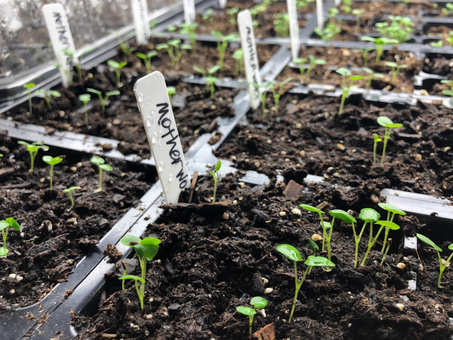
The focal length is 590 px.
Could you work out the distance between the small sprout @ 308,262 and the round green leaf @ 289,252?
0.8cm.
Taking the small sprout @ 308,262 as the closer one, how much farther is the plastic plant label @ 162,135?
4.2cm.
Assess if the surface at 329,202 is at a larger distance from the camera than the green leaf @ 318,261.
Yes.
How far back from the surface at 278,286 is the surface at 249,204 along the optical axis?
3.8cm.
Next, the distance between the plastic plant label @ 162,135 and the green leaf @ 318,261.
9.1cm.
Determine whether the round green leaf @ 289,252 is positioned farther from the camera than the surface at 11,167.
No.
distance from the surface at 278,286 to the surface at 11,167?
16.2cm.
